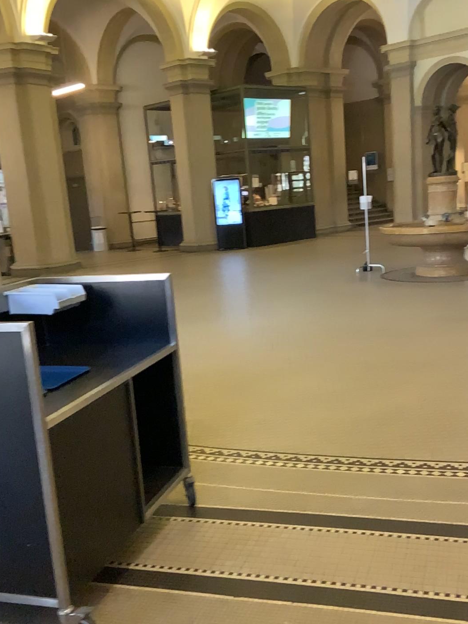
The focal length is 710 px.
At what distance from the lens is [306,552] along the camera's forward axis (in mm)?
3050

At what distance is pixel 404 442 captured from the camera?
4198 millimetres

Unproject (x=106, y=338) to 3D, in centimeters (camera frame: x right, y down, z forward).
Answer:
(-64, 13, 359)

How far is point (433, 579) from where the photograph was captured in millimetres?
2744

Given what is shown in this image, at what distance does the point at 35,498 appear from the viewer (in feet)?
8.21

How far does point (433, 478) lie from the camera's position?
145 inches

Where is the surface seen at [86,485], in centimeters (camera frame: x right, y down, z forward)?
(-56, 66, 273)

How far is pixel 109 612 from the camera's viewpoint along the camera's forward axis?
2724 millimetres

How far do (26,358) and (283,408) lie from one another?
2767mm

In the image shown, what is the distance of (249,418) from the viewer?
4.78 m

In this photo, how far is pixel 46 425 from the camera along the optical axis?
2463 mm

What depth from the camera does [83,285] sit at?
366 cm

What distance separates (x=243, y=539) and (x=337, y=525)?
1.45ft

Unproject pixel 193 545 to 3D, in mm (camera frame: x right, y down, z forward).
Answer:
(-182, 1045, 3174)
